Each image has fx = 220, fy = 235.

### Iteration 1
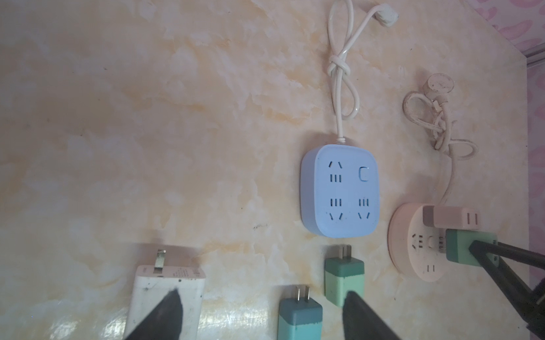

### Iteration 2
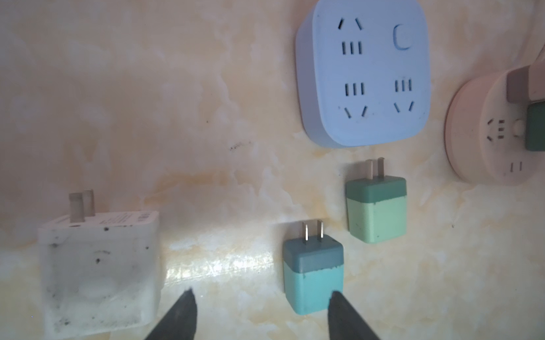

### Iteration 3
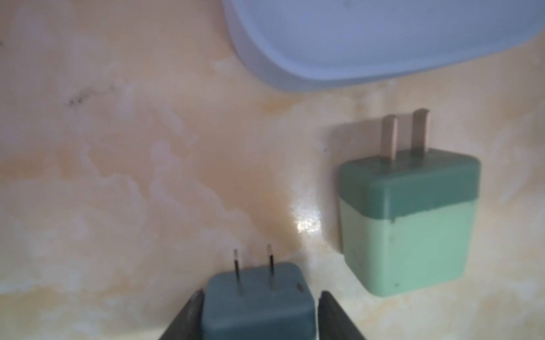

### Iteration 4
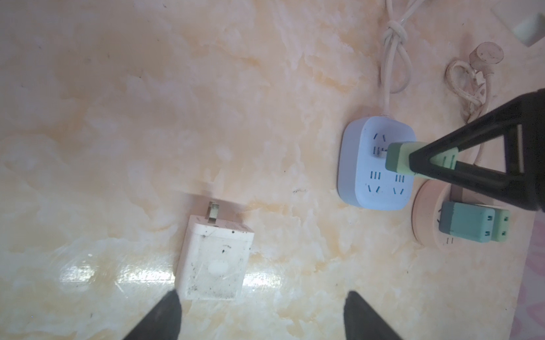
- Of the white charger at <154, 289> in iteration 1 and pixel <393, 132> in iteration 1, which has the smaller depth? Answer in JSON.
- {"estimate": "white charger at <154, 289> in iteration 1"}
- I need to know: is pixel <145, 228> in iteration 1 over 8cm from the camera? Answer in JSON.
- {"estimate": true}
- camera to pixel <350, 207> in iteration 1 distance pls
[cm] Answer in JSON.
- {"estimate_cm": 25.6}
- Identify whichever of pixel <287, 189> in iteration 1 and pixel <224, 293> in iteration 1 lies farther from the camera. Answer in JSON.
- {"estimate": "pixel <287, 189> in iteration 1"}
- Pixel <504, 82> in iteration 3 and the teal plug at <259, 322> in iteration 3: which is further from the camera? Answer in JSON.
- {"estimate": "pixel <504, 82> in iteration 3"}
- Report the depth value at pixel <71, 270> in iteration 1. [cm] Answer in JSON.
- {"estimate_cm": 16.1}
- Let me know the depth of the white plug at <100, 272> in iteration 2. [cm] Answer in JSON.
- {"estimate_cm": 11.0}
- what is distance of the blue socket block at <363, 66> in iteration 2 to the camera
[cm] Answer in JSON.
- {"estimate_cm": 15.7}
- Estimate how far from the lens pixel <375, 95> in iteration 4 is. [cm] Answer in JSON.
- {"estimate_cm": 29.0}
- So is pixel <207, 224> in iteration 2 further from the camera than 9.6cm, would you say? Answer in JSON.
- {"estimate": true}
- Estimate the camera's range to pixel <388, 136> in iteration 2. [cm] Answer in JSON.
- {"estimate_cm": 16.8}
